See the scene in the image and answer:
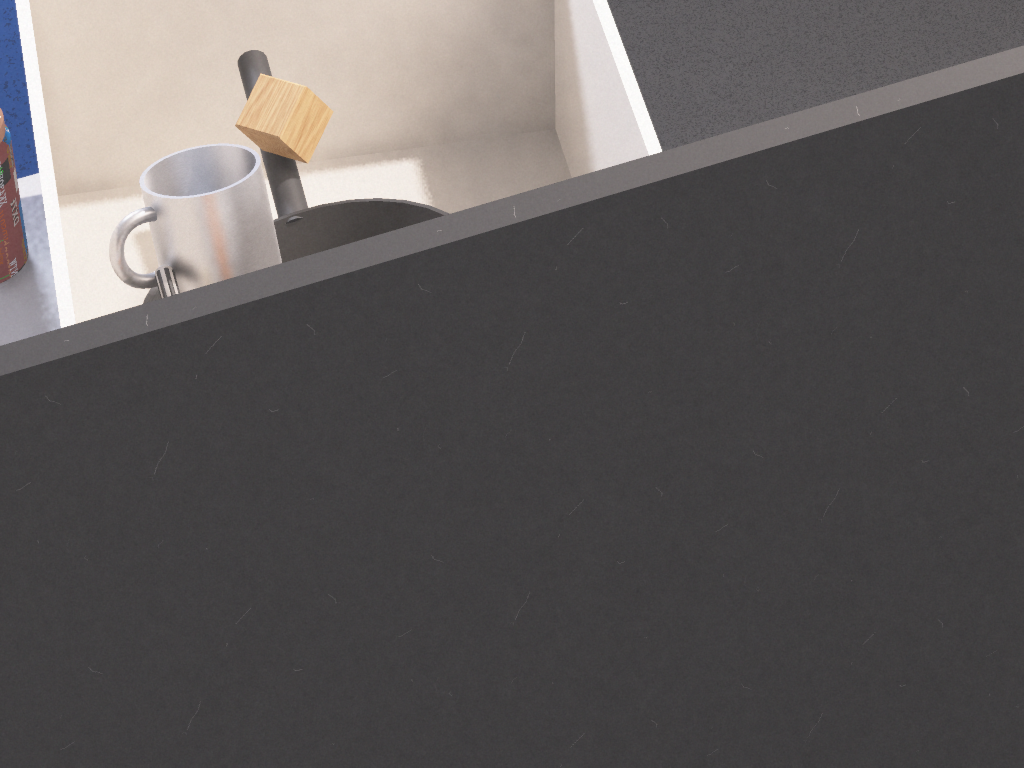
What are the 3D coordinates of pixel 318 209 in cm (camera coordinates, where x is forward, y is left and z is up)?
(218.4, 13.2, 11.9)

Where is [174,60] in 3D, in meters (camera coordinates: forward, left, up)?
(2.341, 0.247, 0.236)

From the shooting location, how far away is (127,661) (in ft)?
5.402

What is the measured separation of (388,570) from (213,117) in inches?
30.48

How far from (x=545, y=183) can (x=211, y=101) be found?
257 millimetres

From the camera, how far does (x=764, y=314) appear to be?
1679 millimetres

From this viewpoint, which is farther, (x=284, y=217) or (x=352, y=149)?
(x=352, y=149)

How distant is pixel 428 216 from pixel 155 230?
0.609ft

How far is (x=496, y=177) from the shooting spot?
94.94 inches

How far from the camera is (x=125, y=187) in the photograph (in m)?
2.410

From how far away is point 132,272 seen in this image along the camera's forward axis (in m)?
2.093

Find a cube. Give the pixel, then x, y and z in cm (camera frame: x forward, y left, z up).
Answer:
[284,118], at (218.2, 15.5, 18.1)

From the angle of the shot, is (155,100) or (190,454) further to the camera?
(155,100)

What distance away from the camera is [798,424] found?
1.747m

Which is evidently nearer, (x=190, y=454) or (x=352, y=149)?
(x=190, y=454)

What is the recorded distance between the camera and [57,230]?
6.684 ft

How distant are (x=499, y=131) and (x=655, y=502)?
2.480 feet

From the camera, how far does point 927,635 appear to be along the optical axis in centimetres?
192.1
